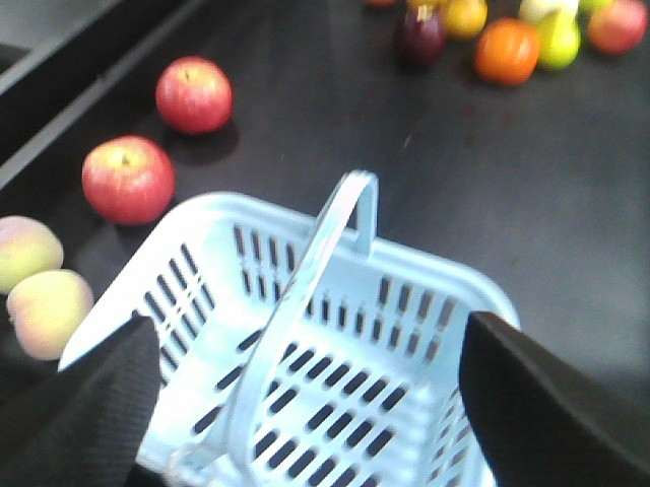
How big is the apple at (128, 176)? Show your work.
Real size ≈ 10.2 cm
Opposite edges: (128, 135), (128, 224)
Size in the image = 224 − 135 = 89 px
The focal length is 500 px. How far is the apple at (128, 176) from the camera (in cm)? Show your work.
Depth = focal length × real size ÷ size in the image = 500 × 10.2 ÷ 89 = 57.3 cm
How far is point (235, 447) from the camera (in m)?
0.233
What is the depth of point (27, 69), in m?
0.659
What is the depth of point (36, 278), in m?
0.488
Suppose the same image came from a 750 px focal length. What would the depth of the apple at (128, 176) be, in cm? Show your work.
Depth = focal length × real size ÷ size in the image = 750 × 10.2 ÷ 89 = 86.0 cm
